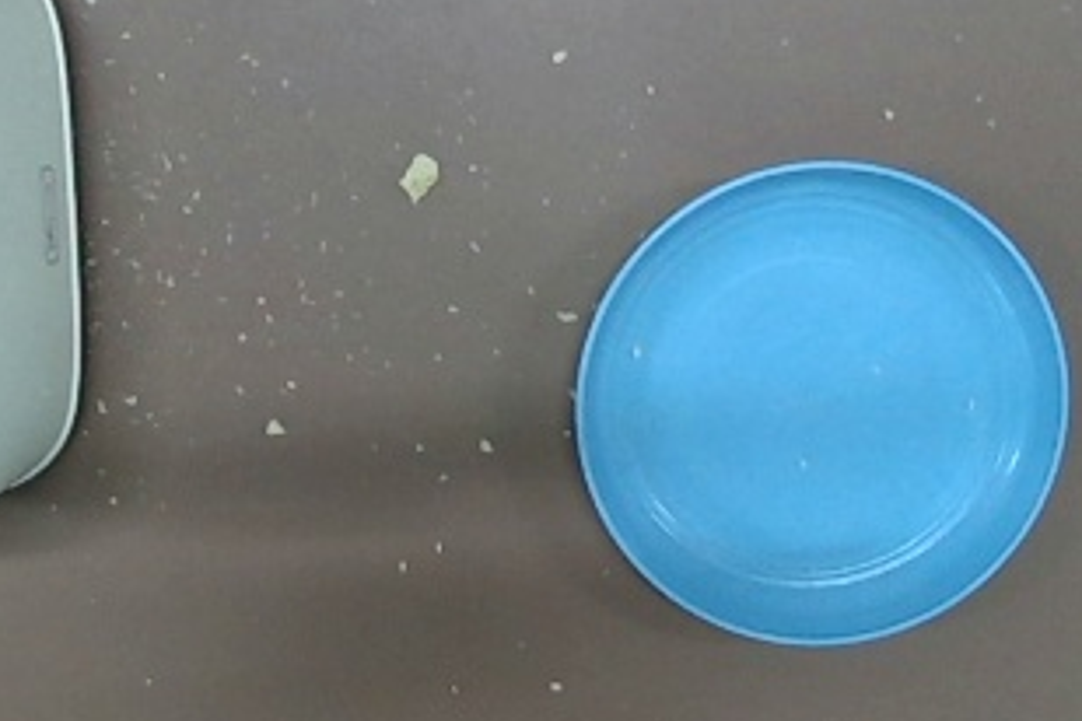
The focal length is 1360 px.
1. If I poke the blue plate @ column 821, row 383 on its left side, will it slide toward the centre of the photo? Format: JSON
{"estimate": "no"}
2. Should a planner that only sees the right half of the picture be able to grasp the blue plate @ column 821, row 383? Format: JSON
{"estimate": "yes"}
